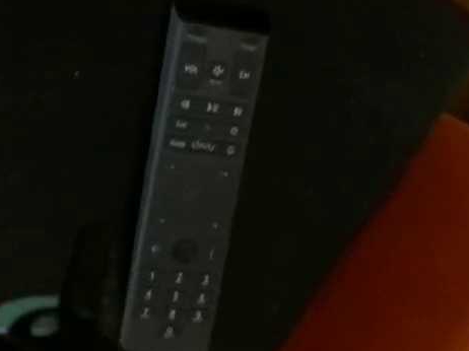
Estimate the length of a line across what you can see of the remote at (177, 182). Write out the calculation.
Actual span ≈ 4.4 cm
Edge pixels: (145, 178), (237, 192)
Apparent span = √((237 - 145)² + (192 - 178)²) = 93 px
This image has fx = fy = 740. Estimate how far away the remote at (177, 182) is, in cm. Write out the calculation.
Distance from the camera = focal length · actual span / apparent span = 740 · 4.4 / 93 = 35.0 cm
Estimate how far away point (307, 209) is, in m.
0.39
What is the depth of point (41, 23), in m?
0.33
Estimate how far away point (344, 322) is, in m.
0.93
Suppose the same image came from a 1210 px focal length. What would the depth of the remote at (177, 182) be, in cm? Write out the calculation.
Distance from the camera = focal length · actual span / apparent span = 1210 · 4.4 / 93 = 57.2 cm
